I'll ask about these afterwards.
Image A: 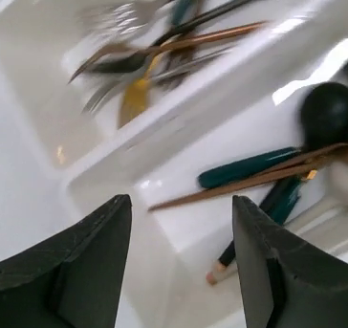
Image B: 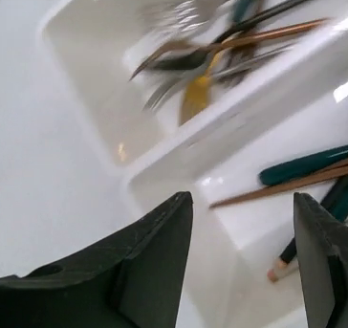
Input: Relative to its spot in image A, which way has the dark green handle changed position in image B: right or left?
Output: right
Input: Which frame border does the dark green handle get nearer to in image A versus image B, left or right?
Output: left
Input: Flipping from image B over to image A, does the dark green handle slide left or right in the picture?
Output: left
